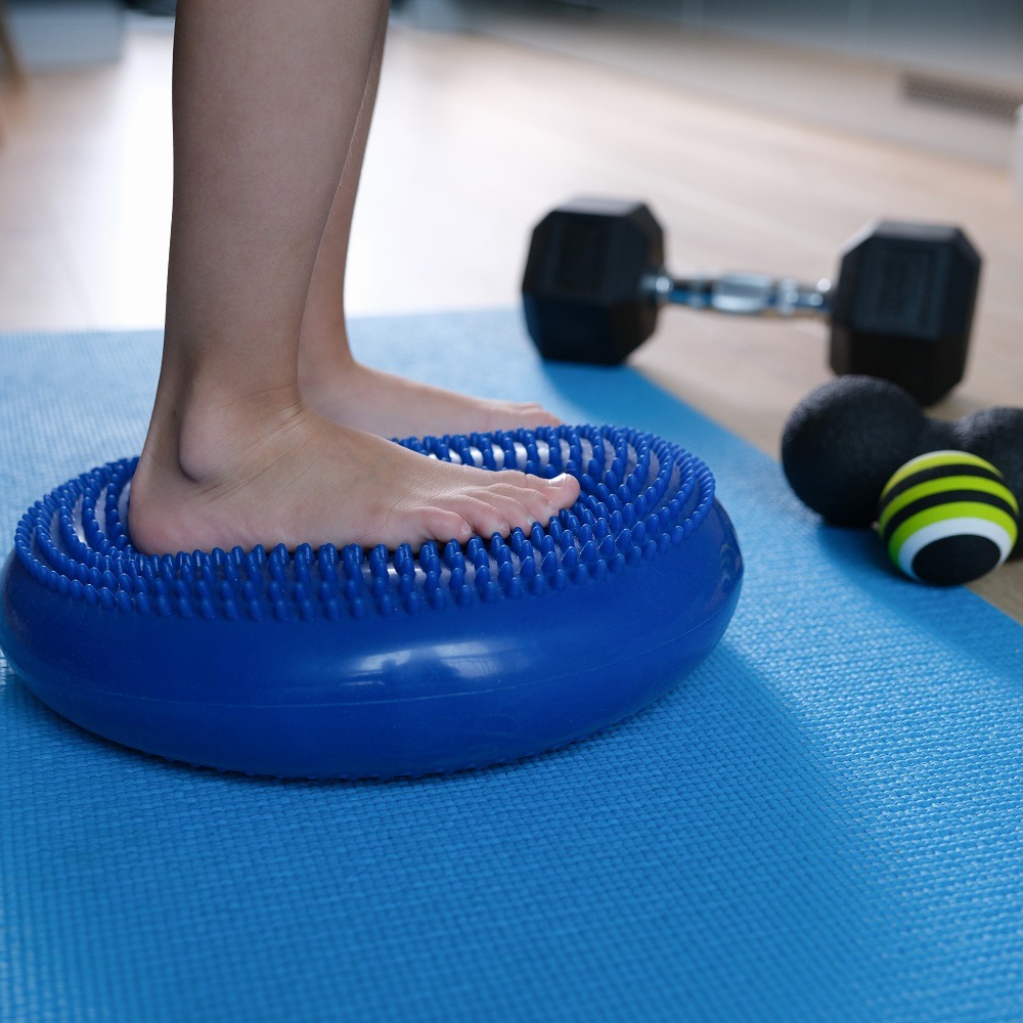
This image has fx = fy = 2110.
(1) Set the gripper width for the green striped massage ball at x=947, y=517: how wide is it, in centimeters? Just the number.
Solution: 7.2
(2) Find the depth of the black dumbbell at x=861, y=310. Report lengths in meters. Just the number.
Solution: 1.365
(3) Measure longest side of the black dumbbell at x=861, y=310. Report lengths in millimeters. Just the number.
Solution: 298
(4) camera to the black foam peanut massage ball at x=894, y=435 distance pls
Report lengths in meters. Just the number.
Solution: 1.148
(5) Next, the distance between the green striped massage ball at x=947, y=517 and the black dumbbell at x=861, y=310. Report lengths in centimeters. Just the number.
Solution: 31.9
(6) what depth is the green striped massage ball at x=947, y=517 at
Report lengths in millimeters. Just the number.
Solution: 1075
